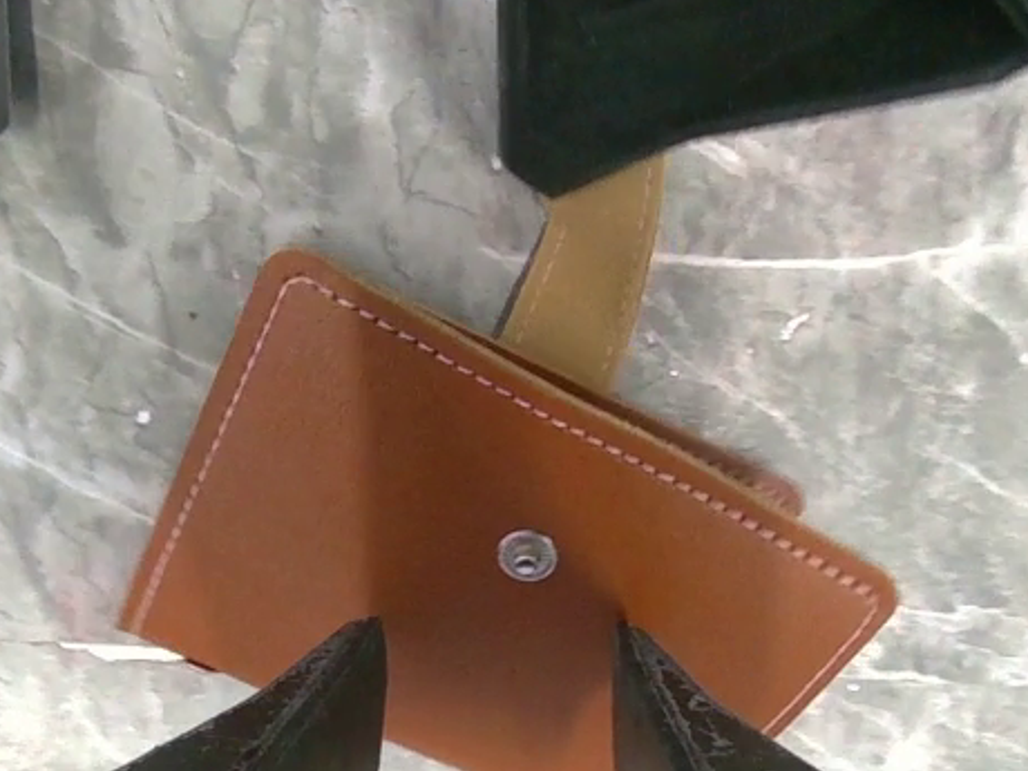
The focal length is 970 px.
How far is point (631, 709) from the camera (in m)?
0.123
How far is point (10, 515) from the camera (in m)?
0.168
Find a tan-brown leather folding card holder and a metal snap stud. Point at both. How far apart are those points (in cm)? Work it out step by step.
Tan-brown leather folding card holder: at (416, 486), depth ~ 14.4 cm
Metal snap stud: at (528, 553), depth ~ 14.9 cm
Offset in the image plane ~ 1.9 cm
Depth offset = 14.9 - 14.4 = 0.5 cm
Total distance = sqrt(offset in the image plane**2 + depth offset**2) = sqrt(1.9**2 + 0.5**2) = 2.0 cm
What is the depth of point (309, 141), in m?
0.162
